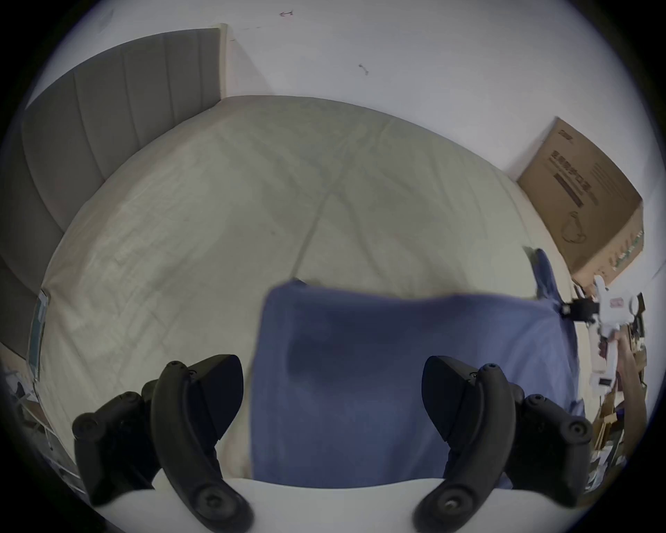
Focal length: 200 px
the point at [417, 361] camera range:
15.6 centimeters.
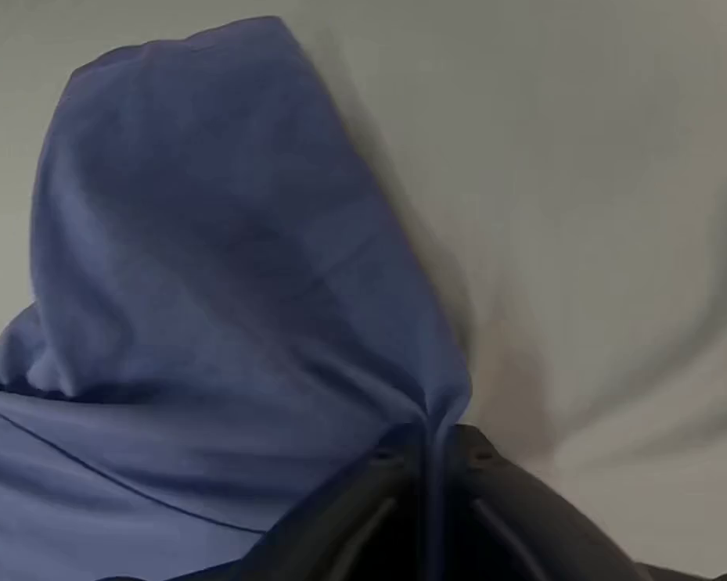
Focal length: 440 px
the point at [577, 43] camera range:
13.6 centimeters.
